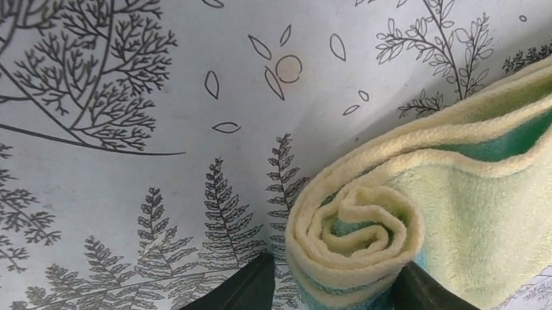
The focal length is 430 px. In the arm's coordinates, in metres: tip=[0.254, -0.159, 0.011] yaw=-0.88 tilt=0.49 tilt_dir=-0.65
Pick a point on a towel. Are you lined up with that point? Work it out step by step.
Towel: pixel (494, 183)
Going straight down, the gripper lands at: (331, 264)
Gap right in the image ≈ 0.057 m
Gap up in the image ≈ 0.022 m
Image right, in the arm's axes = (cos(yaw), sin(yaw)) = (cos(-0.88), sin(-0.88)) = (0.637, -0.771)
Image up, in the arm's axes = (-sin(yaw), cos(yaw)) = (0.771, 0.637)
Move = gap right × image right + gap up × image up = 0.057 × (0.637, -0.771) + 0.022 × (0.771, 0.637) = (0.053, -0.030) m
Goal = tip + move = (0.254, -0.159) + (0.053, -0.030) = (0.307, -0.189) m
Distance to move = √(0.053² + (-0.030)²) = 0.061 m
Lined up (within 0.02 m)? 0.061 ≥ 0.02, so no
